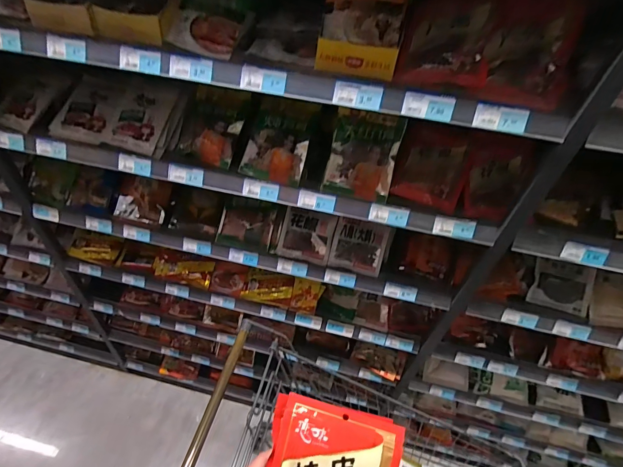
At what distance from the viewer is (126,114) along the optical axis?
0.788 meters

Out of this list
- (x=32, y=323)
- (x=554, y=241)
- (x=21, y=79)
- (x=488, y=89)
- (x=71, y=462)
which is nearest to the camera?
(x=488, y=89)

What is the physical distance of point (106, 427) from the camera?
1363mm

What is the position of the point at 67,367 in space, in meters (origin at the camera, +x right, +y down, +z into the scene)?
(-1.083, 0.592, 1.456)

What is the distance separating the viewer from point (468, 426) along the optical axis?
1292mm

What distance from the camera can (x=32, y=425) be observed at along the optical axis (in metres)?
1.328

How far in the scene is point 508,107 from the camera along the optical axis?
58.0cm

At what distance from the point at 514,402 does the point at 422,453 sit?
33.8 centimetres

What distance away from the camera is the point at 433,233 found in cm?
73.3

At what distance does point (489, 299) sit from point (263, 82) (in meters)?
0.701

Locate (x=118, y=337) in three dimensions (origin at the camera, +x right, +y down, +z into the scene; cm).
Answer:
(-79.5, 42.7, 137.4)

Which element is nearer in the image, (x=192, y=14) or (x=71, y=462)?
(x=192, y=14)

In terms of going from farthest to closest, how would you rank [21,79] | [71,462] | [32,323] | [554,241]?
[32,323]
[71,462]
[21,79]
[554,241]

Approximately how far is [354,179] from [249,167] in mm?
220

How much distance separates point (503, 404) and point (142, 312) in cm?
125.3

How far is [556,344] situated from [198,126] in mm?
1091

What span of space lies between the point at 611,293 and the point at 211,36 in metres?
1.013

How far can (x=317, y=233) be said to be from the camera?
907 millimetres

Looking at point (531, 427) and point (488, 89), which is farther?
point (531, 427)

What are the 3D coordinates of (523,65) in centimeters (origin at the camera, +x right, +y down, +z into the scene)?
(31.9, -25.2, 58.2)

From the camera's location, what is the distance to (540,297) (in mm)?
854

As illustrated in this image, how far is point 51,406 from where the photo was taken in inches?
54.17
